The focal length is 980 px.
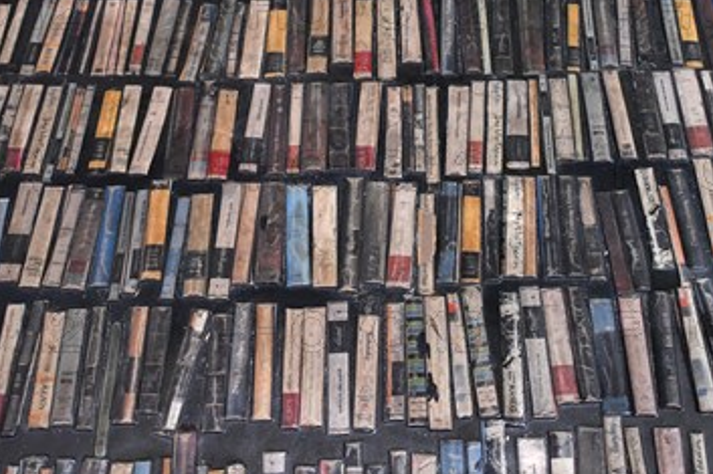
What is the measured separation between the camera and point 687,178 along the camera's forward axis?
1.99 m

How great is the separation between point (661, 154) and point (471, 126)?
403 mm

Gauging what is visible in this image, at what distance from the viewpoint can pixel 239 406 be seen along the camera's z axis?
1.82 m

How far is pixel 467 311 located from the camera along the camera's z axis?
1873 millimetres

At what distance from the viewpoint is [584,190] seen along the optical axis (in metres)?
1.99

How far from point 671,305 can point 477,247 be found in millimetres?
391

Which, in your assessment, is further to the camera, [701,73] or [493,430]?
[701,73]

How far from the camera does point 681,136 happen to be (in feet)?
6.70

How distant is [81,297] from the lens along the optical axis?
196 centimetres

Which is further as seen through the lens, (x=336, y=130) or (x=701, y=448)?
(x=336, y=130)

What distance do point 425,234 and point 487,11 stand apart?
0.62m

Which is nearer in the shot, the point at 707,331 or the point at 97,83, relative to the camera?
the point at 707,331

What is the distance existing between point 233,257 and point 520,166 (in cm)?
62

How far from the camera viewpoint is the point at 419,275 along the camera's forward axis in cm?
193

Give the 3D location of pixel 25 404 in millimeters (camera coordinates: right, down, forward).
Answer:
(-611, 310, 1849)

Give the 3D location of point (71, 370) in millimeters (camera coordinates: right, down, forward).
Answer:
(-533, 250, 1870)

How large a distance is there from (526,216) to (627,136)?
30 centimetres

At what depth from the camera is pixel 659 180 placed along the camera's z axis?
1.99 meters

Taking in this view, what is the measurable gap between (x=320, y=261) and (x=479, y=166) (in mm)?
394

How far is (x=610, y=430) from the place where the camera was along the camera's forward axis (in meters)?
1.74

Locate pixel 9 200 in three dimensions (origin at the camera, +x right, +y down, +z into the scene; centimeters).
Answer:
(-72, -8, 207)
